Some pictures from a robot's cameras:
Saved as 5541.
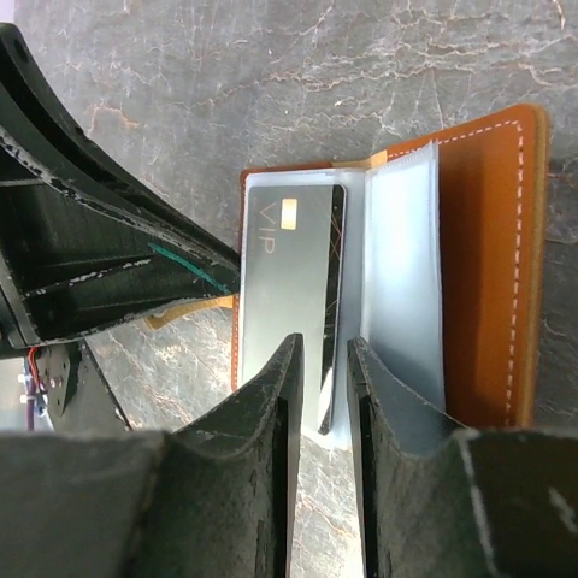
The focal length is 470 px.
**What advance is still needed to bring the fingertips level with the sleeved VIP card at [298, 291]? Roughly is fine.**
22 millimetres.

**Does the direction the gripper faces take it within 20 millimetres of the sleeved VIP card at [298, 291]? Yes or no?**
Yes.

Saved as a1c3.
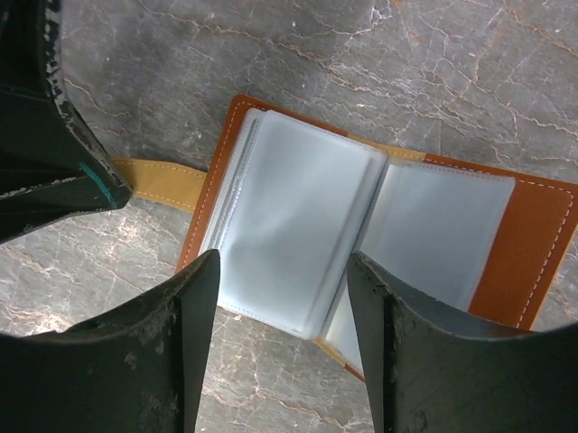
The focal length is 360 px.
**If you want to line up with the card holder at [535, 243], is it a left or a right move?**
Right.

